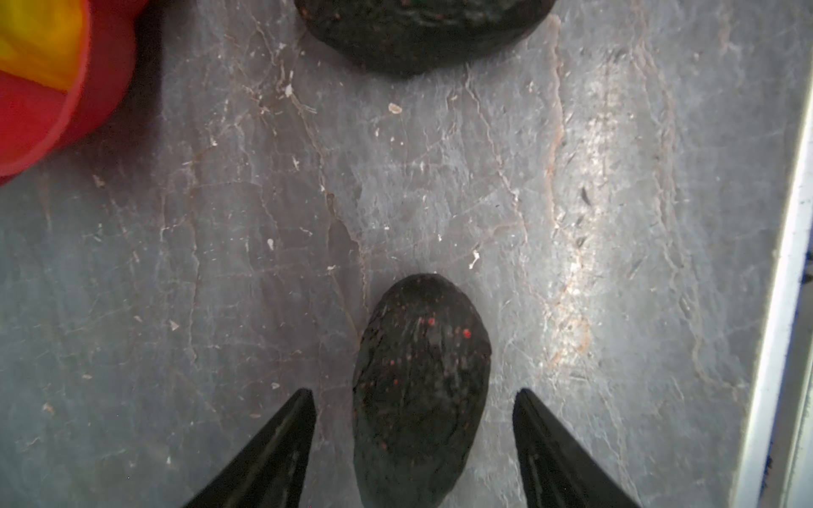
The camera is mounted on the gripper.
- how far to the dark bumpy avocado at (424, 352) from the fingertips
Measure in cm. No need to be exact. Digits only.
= 2
